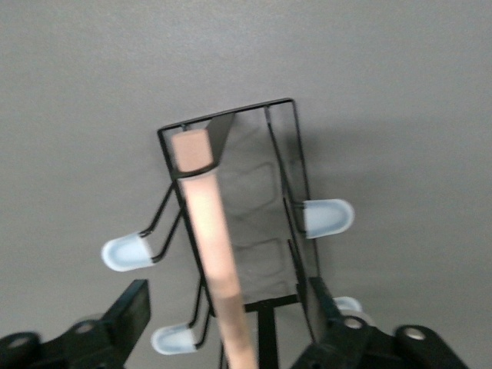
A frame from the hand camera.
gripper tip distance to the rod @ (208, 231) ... 5.9 cm
